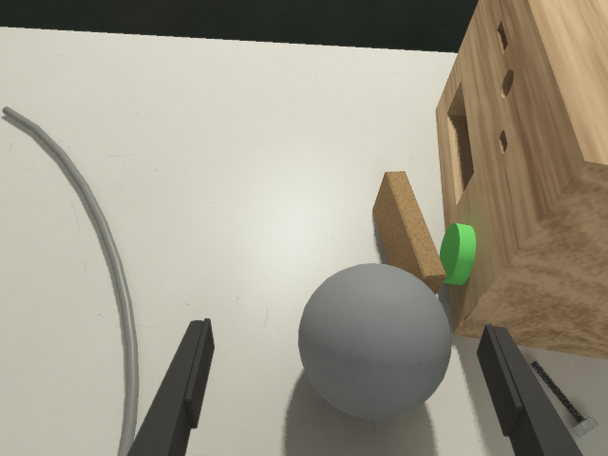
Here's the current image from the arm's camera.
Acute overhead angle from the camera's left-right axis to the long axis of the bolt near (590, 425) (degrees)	62
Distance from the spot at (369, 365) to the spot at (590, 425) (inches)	4.1
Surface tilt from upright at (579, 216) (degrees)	0
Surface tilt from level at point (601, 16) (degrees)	0
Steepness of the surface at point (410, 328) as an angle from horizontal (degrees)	23
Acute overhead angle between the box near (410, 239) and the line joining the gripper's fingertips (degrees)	79
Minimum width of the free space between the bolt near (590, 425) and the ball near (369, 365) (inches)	2.0
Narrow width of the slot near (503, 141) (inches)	0.2
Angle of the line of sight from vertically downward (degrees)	39
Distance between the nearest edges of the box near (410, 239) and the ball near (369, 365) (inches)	0.3
